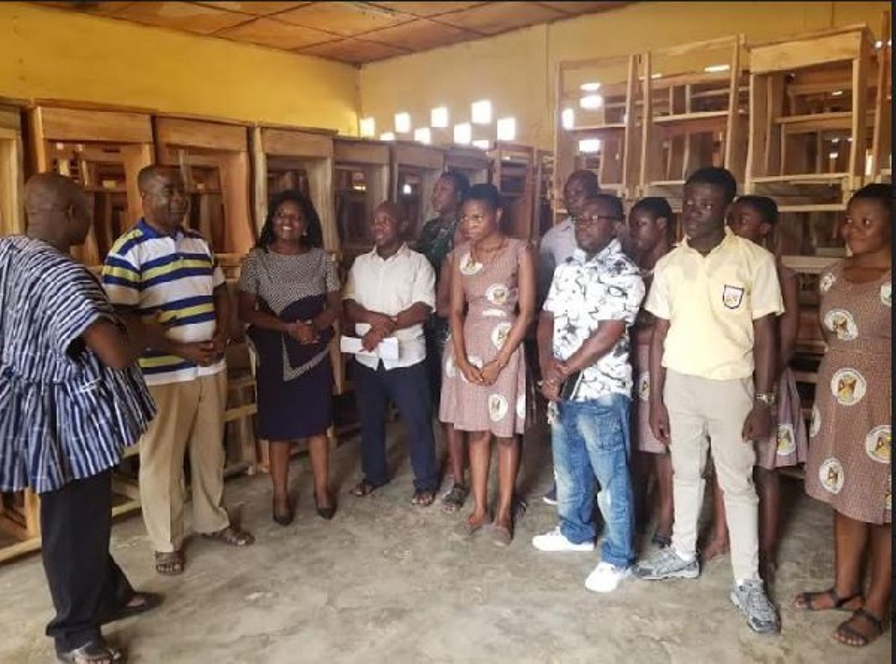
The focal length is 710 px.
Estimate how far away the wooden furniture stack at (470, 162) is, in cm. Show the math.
Endpoints: (444, 164), (491, 164)
Actual span ≈ 32.4 cm
Apparent span = 491 − 444 = 47 px
Distance from the camera = focal length × actual span / apparent span = 710 × 32.4 / 47 = 489.4 cm
